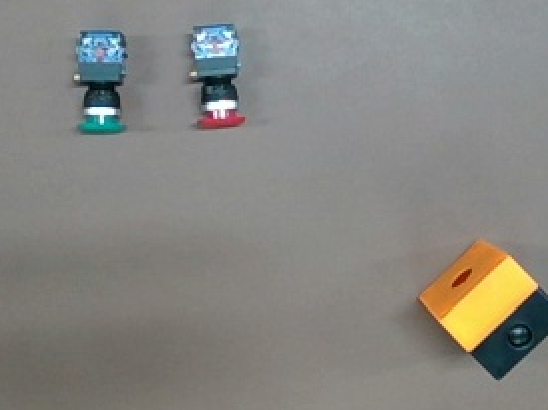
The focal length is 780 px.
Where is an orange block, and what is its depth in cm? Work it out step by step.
Location: (484, 284)
Endpoints: (442, 326), (512, 260)
Apparent size = √((512 − 442)² + (326 − 260)²) = 96 px
Actual size ≈ 7.1 cm
Depth = focal length × actual size / apparent size = 780 × 7.1 / 96 = 57.7 cm
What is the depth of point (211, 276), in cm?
65.0
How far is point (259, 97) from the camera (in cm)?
63.7
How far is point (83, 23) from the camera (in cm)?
63.4
